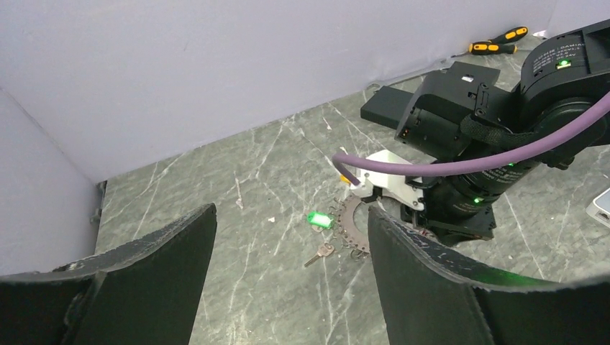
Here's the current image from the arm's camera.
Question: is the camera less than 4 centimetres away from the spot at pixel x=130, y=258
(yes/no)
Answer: no

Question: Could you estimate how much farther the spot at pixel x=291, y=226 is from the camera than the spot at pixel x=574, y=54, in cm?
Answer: 31.5

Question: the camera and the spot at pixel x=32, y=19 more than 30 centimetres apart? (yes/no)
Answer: yes

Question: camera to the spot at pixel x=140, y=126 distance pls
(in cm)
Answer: 64.9

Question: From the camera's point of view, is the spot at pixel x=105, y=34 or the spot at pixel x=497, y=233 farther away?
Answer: spot at pixel x=105, y=34

